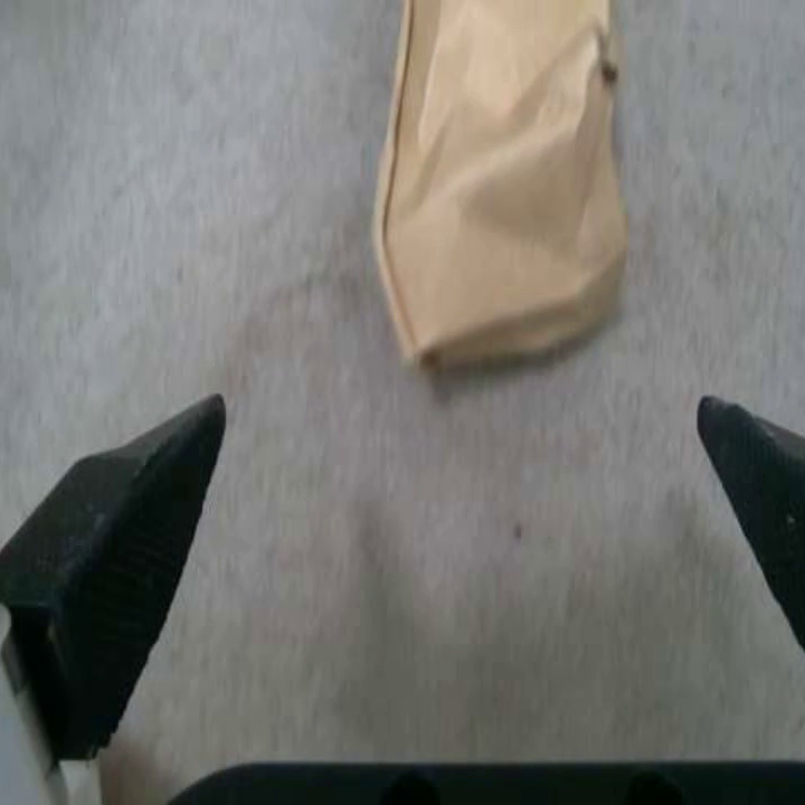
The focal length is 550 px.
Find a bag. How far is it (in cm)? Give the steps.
Location: (504, 214)
Edges: (378, 183), (619, 183)
Apparent size = 619 − 378 = 241 px
True size ≈ 7.4 cm
Depth = focal length × true size ÷ apparent size = 550 × 7.4 ÷ 241 = 16.9 cm
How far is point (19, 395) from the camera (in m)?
0.177
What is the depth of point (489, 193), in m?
0.159
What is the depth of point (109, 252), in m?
0.192
